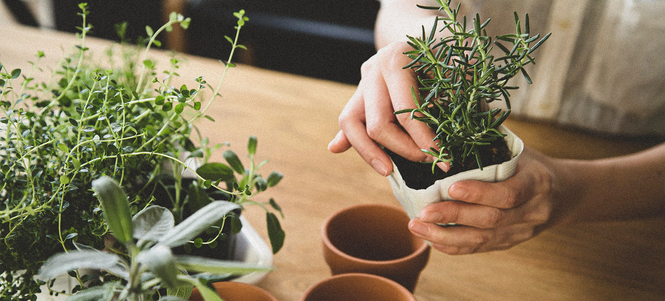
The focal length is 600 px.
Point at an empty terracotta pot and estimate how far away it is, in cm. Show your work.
Position in the image: (374, 243)
Opposite edges: (323, 227), (427, 259)
Size in pixels = √((427 - 323)² + (259 - 227)²) = 109 px
Physical size ≈ 9.0 cm
Depth = focal length · physical size / size in pixels = 600 · 9.0 / 109 = 49.5 cm
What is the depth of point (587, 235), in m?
0.571
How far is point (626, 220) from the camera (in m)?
0.583
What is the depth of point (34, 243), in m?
0.371
